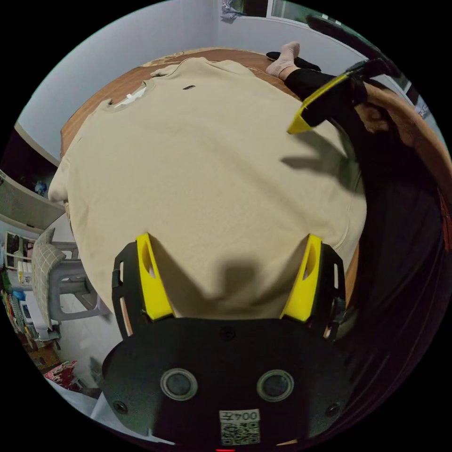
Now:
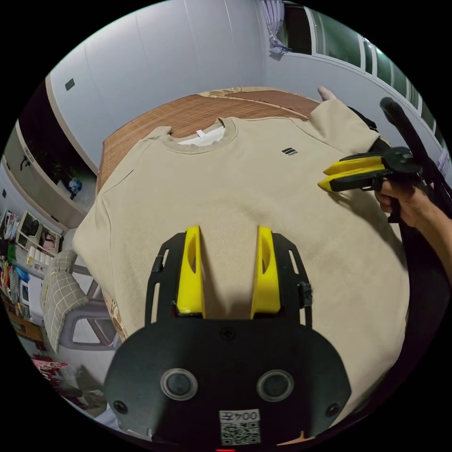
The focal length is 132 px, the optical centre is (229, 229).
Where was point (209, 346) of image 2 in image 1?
on the gripper
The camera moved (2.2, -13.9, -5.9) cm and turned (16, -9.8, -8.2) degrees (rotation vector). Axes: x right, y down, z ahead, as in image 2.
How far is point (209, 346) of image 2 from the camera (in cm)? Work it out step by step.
Match in image 1: it moves with the camera, so can't triangulate
Depth ≈ 4.1 cm
